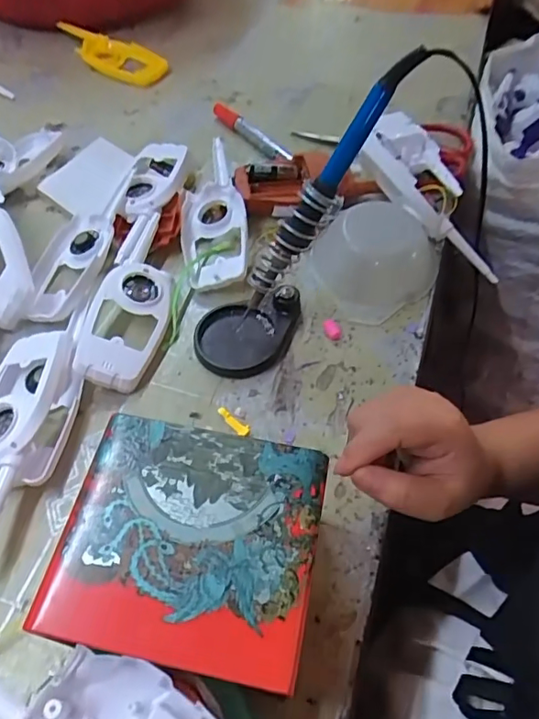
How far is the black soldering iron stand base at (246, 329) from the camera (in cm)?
41.9
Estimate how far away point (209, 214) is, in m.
0.47
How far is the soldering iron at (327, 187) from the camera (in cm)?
36.0
